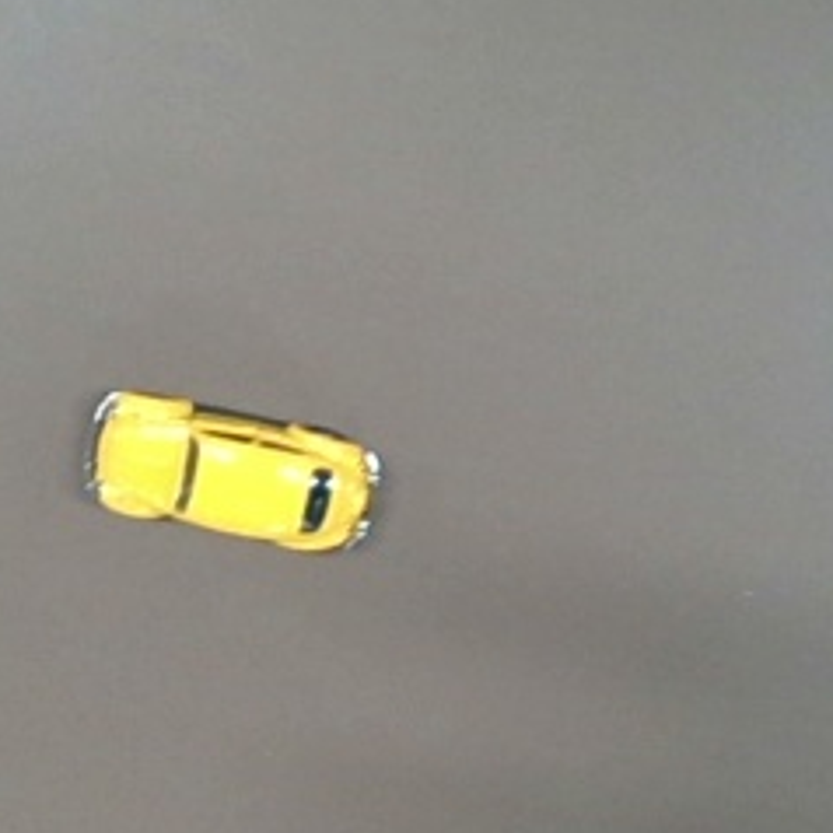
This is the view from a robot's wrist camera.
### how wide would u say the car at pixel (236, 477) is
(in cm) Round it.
I'd estimate 4 cm.

